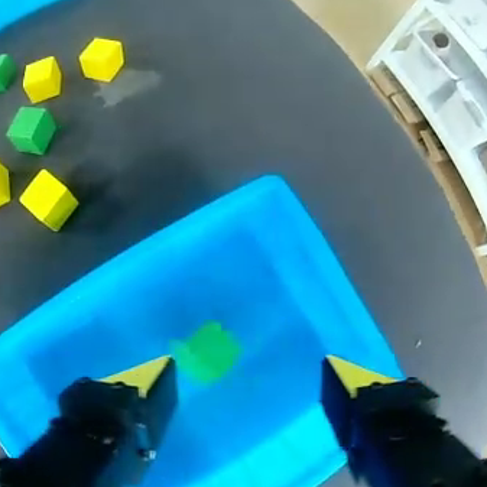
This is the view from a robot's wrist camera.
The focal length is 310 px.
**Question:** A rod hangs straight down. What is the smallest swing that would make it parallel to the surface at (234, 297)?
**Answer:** Roughly 88 degrees.

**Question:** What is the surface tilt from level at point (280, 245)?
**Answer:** Roughly 86 degrees.

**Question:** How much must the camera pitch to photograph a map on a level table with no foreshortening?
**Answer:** Roughly 15 degrees.

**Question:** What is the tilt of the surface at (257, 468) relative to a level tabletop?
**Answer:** Roughly 83 degrees.

